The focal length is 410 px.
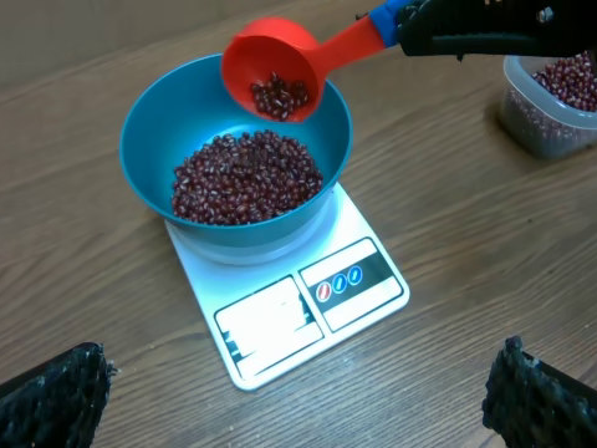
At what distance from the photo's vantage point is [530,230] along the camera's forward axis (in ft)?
1.19

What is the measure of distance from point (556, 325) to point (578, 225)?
0.10 m

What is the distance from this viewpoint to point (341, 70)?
47.7cm

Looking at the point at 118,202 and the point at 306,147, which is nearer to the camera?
the point at 306,147

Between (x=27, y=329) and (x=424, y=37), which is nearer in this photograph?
(x=424, y=37)

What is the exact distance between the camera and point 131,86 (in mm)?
472

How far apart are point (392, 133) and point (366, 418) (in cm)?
27.6

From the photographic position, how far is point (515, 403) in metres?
0.09

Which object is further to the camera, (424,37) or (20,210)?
(20,210)

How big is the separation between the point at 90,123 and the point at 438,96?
1.269 feet

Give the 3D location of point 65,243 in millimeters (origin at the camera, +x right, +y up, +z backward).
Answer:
(-211, -18, -368)

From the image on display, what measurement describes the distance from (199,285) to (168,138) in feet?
0.41

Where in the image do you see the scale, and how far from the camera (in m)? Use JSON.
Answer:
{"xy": [315, 299], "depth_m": 0.315}

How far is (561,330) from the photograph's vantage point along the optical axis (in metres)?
0.32

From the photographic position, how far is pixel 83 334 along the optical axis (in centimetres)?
32.4

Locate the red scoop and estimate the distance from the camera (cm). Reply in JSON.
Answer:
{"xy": [248, 50], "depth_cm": 24.1}

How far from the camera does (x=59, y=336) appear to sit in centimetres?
32.4

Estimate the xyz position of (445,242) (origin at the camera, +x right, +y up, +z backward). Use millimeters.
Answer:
(132, -16, -358)

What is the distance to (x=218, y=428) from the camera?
28.7 centimetres
